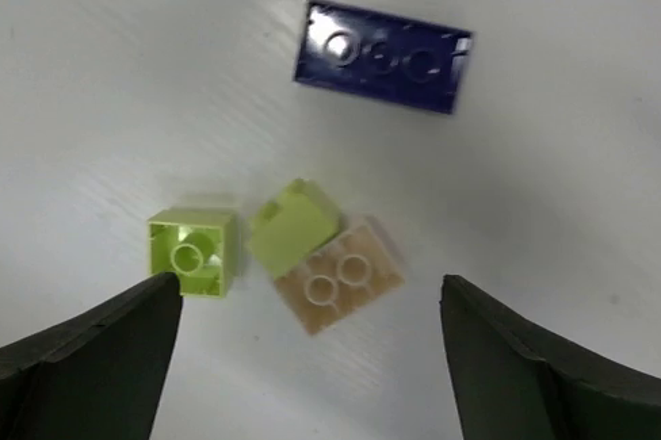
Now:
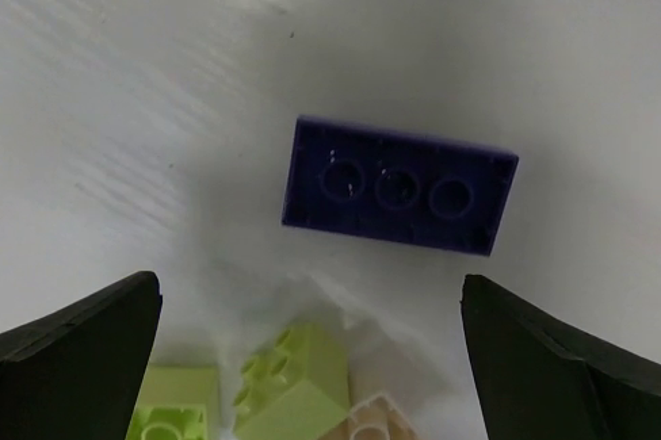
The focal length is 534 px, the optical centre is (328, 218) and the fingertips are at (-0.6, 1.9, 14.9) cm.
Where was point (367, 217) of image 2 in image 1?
[358, 79]
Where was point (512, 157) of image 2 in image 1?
[471, 33]
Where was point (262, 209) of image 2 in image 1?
[278, 71]
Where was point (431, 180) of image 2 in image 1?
[405, 51]
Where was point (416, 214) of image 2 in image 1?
[395, 78]
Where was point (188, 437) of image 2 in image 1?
[208, 261]
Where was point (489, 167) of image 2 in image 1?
[451, 41]
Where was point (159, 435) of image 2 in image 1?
[184, 255]
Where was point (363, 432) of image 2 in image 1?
[349, 262]
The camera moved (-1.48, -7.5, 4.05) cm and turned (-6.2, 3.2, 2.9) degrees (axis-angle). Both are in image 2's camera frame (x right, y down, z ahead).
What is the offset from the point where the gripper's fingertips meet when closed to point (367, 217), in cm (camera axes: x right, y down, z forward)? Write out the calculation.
Same point in image 1: (358, 79)
Lens distortion: small
Without the rotation = (358, 79) rotated by (6.2, -3.2, -2.9) degrees = (320, 15)
Shift in y = 15 - 217 = -202 px
Pixels from centre = 15 - 218 = -203 px
Depth = (focal length * move down - pixels from centre * move ahead) / shift = (534 * (-7.5) - (-203) * 4.05) / (-202) = (-4005 - (-822.15)) / (-202) = -3182.85 / (-202) = 15.8 cm
Right of the camera = (x - centre x) * depth / focal length = (367 - 328) * 15.8 / 534 = 1.2 cm
Down from the camera = (y - centre y) * depth / focal length = (217 - 218) * 15.8 / 534 = 0.0 cm
Offset = (right, down, depth) - fingertips = (1.2, 0.0, 15.8) - (-0.6, 1.9, 14.9) = (1.8, -1.9, 0.9) cm
Between the fingers? no
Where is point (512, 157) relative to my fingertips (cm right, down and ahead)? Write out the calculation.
Same point in image 1: (471, 33)
Lens distortion: small
Without the rotation = (471, 33) rotated by (6.2, -3.2, -2.9) degrees = (434, -38)
Shift in y = -38 - 157 = -195 px
Pixels from centre = -38 - 218 = -256 px
Depth = (focal length * move down - pixels from centre * move ahead) / shift = (534 * (-7.5) - (-256) * 4.05) / (-195) = (-4005 - (-1036.8)) / (-195) = -2968.2 / (-195) = 15.2 cm
Right of the camera = (x - centre x) * depth / focal length = (512 - 328) * 15.2 / 534 = 5.2 cm
Down from the camera = (y - centre y) * depth / focal length = (157 - 218) * 15.2 / 534 = -1.7 cm
Offset = (right, down, depth) - fingertips = (5.2, -1.7, 15.2) - (-0.6, 1.9, 14.9) = (5.8, -3.6, 0.3) cm
Between the fingers? no
